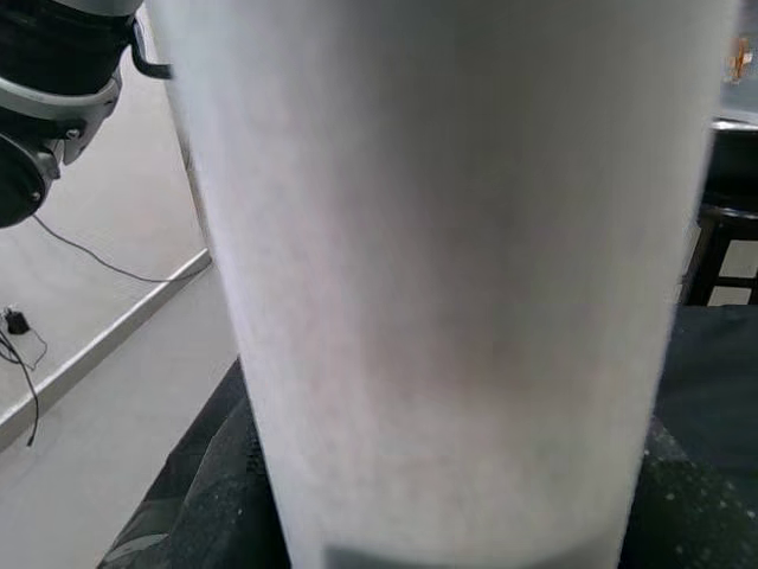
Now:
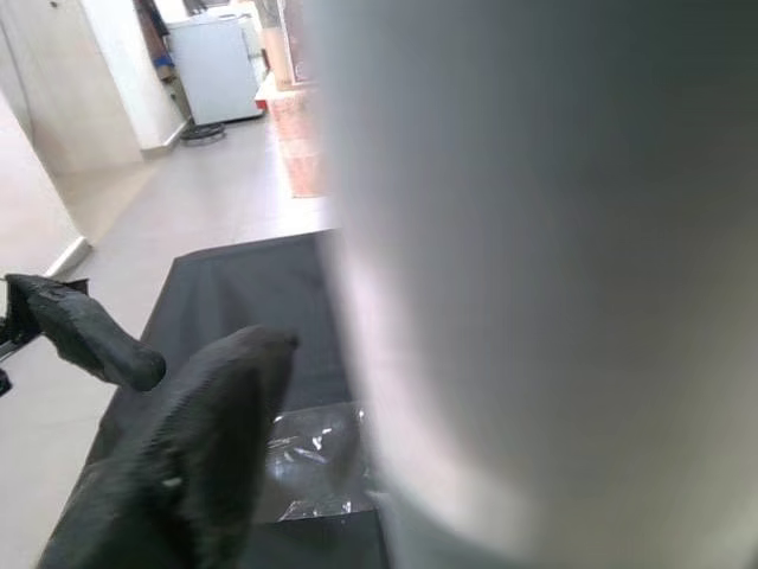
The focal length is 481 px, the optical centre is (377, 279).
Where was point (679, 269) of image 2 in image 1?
out of view
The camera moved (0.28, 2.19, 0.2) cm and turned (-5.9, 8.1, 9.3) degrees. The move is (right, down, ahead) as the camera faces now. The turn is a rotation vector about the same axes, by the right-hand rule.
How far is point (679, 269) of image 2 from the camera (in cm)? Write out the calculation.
Same point in image 1: out of view, so can't triangulate
Estimated depth ≈ 3.6 cm
